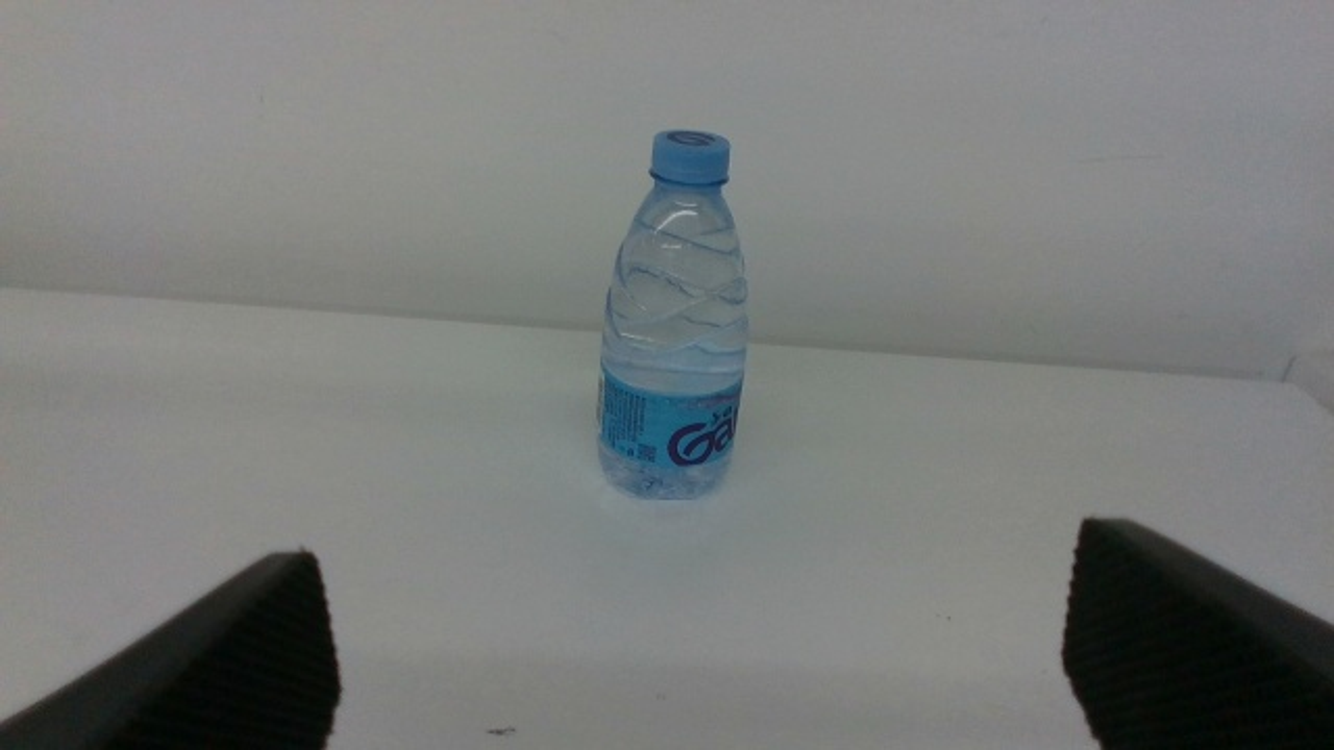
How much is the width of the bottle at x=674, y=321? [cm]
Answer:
In reality, the bottle at x=674, y=321 is 6.1 cm wide.
